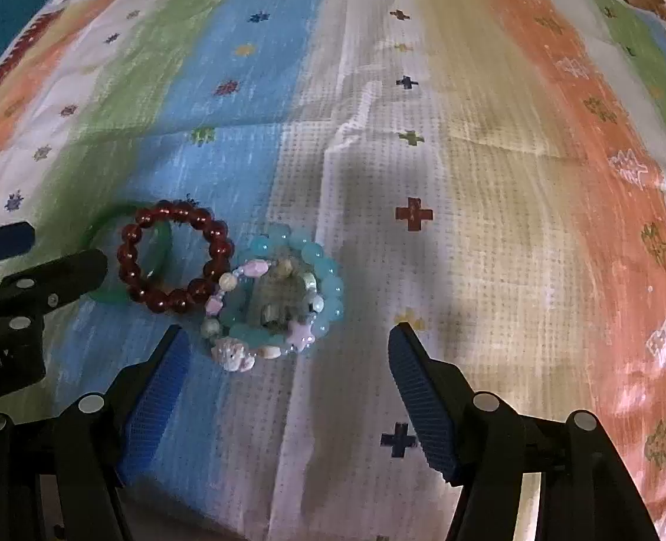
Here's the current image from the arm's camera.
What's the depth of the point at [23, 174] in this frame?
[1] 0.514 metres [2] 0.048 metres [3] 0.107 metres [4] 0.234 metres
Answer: 4
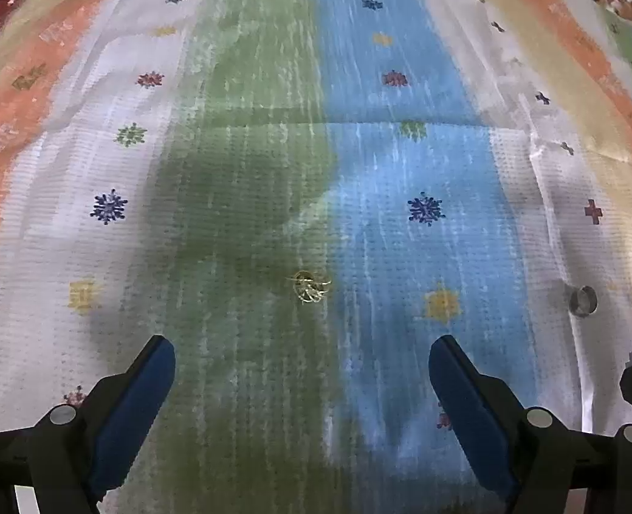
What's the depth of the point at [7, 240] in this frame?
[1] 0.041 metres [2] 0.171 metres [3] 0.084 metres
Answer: 2
